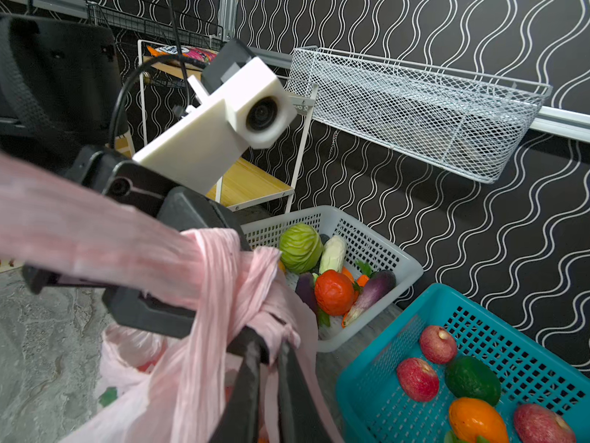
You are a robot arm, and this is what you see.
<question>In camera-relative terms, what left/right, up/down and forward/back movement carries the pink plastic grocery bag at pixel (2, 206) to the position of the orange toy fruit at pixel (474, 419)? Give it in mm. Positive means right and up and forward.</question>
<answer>(327, -251, 269)</answer>
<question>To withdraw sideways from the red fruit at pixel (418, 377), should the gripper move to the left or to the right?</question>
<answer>left</answer>
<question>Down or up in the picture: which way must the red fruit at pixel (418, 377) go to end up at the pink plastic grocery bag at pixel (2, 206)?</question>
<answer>up</answer>
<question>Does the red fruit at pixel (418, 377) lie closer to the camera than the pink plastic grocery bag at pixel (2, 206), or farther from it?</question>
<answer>farther</answer>
